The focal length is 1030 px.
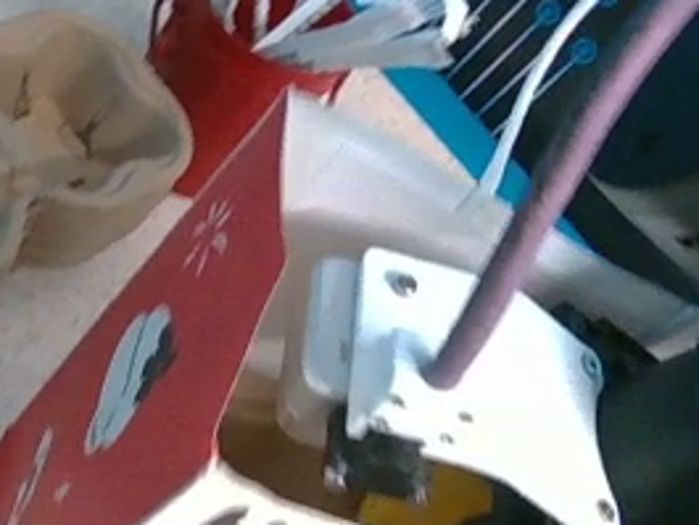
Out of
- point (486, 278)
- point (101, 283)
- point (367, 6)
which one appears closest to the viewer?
point (486, 278)

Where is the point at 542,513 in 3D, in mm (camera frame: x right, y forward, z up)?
(44, 253, -59)

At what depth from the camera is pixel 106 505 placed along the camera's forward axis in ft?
0.733

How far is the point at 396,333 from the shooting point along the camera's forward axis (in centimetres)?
22.9

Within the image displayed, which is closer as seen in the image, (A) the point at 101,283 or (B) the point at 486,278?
(B) the point at 486,278

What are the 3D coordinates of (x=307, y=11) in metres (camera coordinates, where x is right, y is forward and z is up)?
(-0.023, 0.545, 0.133)

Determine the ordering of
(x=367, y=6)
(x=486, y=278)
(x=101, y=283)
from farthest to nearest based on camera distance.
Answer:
(x=101, y=283) > (x=367, y=6) > (x=486, y=278)

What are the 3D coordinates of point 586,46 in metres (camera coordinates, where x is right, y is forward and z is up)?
(0.160, 0.731, 0.149)

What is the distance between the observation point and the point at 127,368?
10.01 inches

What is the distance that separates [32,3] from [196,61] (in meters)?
0.146

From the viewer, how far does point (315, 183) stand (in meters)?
0.250

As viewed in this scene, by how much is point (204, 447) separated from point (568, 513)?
92 millimetres

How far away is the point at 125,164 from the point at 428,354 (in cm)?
25.7

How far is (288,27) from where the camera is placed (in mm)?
545

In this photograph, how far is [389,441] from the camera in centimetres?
22.2

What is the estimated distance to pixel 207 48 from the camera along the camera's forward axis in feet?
1.653

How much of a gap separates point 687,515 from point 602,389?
0.135ft

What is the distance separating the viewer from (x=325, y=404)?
9.00 inches

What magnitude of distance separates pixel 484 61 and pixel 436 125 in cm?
6.3

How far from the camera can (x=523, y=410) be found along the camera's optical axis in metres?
0.240
